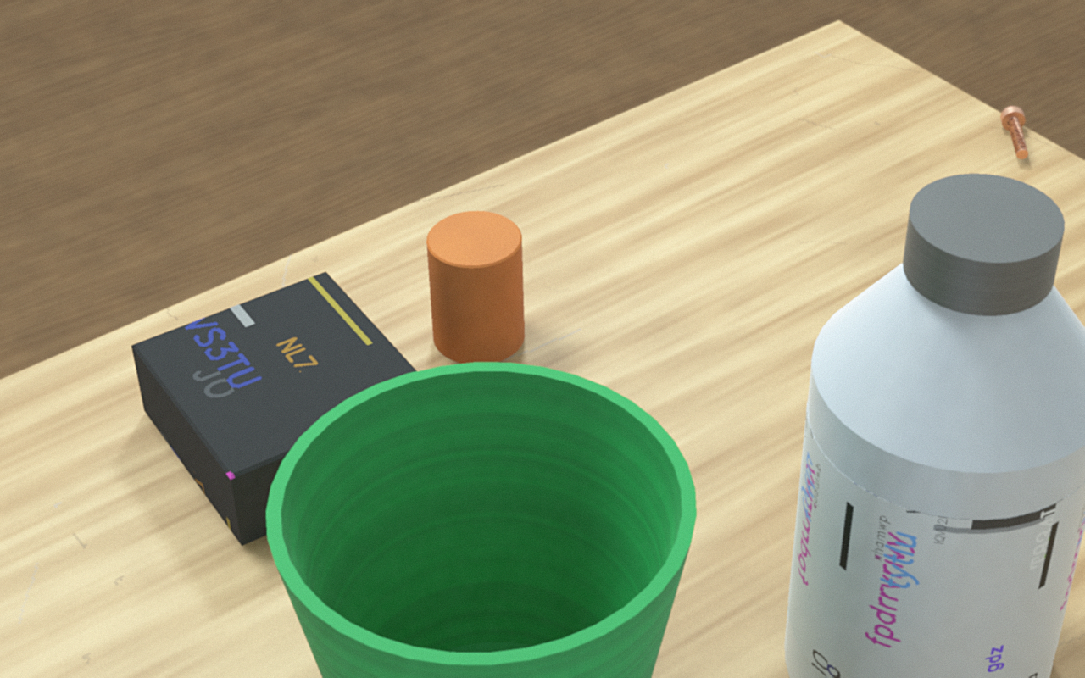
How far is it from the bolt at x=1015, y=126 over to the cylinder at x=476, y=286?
20.7 cm
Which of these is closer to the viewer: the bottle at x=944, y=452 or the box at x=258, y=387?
the bottle
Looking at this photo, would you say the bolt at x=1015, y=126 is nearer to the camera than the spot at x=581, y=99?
yes
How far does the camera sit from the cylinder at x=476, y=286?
52.3 cm
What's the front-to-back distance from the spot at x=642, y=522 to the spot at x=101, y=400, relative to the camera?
12.0 cm
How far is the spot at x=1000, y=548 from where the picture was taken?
38.7 cm
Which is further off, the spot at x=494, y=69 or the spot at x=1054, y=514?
the spot at x=494, y=69
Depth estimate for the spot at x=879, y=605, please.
40.5 cm
